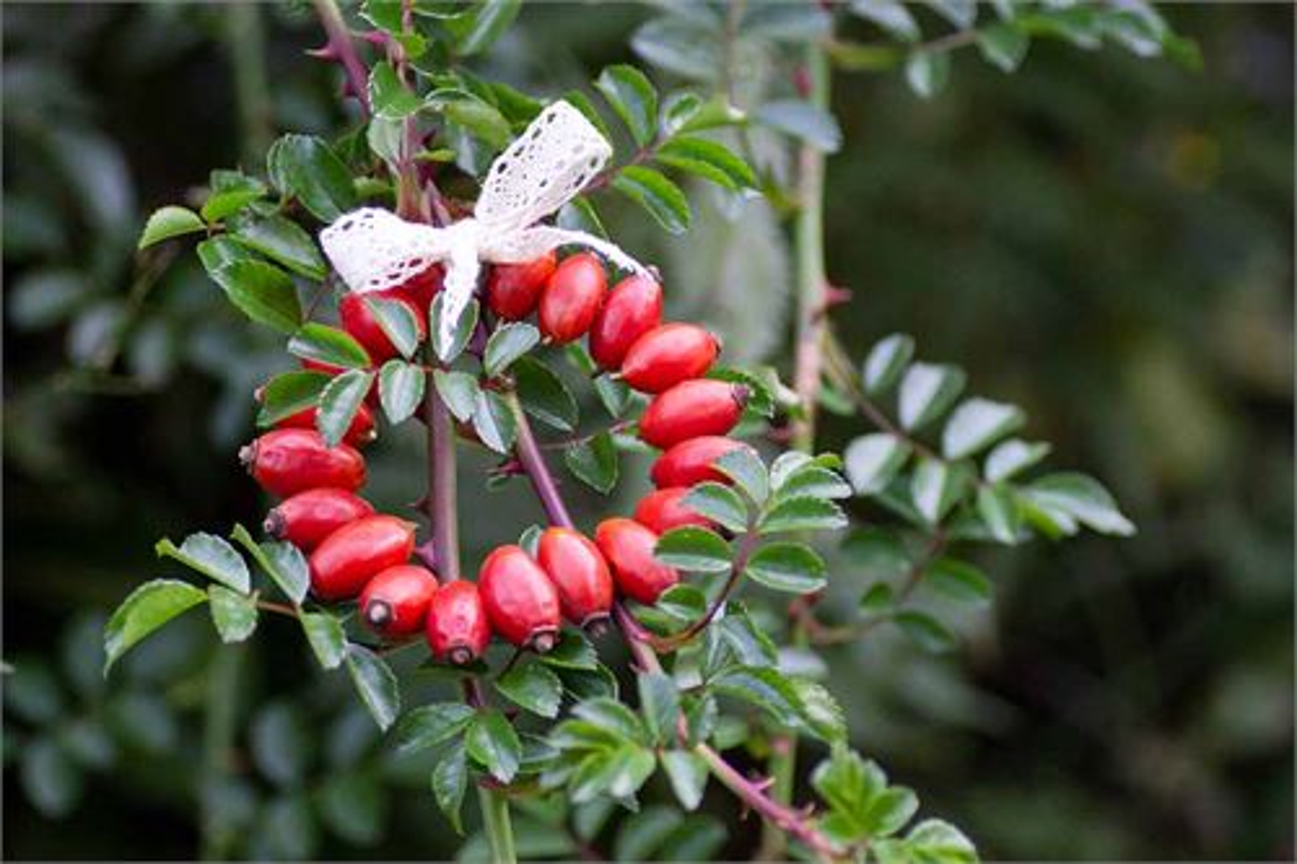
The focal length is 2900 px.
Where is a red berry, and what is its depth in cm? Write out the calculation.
Location: (302, 463)
Endpoints: (239, 455), (364, 468)
Size in the image = sqrt((364 - 239)^2 + (468 - 455)^2) = 126 px
Real size ≈ 2.1 cm
Distance = focal length * real size / size in the image = 2900 * 2.1 / 126 = 48.3 cm
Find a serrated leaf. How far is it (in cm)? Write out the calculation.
Location: (146, 616)
Endpoints: (105, 647), (190, 585)
Size in the image = sqrt((190 - 105)^2 + (647 - 585)^2) = 105 px
Real size ≈ 1.7 cm
Distance = focal length * real size / size in the image = 2900 * 1.7 / 105 = 47.0 cm
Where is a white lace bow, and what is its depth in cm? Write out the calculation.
Location: (491, 224)
Endpoints: (343, 281), (610, 154)
Size in the image = sqrt((610 - 343)^2 + (281 - 154)^2) = 296 px
Real size ≈ 5.0 cm
Distance = focal length * real size / size in the image = 2900 * 5.0 / 296 = 49.0 cm
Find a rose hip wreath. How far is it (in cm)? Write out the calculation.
Location: (559, 553)
Endpoints: (315, 574), (719, 346)
Size in the image = sqrt((719 - 315)^2 + (574 - 346)^2) = 464 px
Real size ≈ 7.7 cm
Distance = focal length * real size / size in the image = 2900 * 7.7 / 464 = 48.1 cm
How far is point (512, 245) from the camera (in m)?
0.490
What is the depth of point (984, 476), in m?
0.638
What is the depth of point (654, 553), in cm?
47.2
